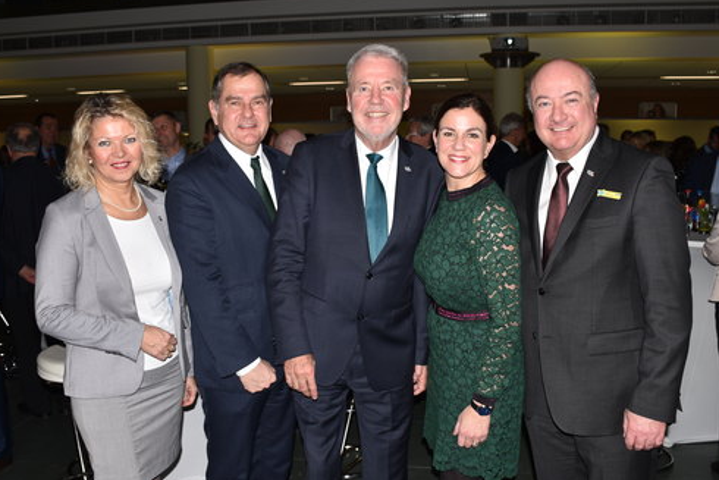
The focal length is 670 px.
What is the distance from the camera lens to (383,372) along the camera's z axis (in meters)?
2.30

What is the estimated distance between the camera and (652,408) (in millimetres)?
1934

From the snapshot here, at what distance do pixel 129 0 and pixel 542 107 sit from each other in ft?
36.1

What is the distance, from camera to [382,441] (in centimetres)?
234

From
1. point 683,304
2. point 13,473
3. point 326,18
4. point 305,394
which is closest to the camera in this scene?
point 683,304

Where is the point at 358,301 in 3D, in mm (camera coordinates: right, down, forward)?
(-3, 206, 2252)

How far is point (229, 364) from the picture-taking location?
230 centimetres

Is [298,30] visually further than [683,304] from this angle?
Yes

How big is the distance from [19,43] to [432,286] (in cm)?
1237

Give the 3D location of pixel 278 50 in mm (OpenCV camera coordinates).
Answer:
(-1446, -3357, 11974)

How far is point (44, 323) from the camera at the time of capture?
2.01 metres

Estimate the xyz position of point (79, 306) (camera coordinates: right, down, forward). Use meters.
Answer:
(-0.87, 0.21, 2.09)

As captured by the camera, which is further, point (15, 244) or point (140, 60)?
point (140, 60)

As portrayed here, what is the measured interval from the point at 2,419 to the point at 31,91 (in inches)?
546

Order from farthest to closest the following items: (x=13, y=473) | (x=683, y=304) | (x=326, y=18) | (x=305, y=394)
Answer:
(x=326, y=18) > (x=13, y=473) > (x=305, y=394) > (x=683, y=304)

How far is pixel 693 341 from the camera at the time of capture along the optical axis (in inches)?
149

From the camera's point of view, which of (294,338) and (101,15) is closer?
(294,338)

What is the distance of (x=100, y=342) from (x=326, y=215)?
82 centimetres

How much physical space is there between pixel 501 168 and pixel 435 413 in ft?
11.1

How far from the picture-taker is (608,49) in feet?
36.9

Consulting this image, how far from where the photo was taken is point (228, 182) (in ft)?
7.71

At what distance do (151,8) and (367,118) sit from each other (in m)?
10.4

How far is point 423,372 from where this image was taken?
2.48 metres
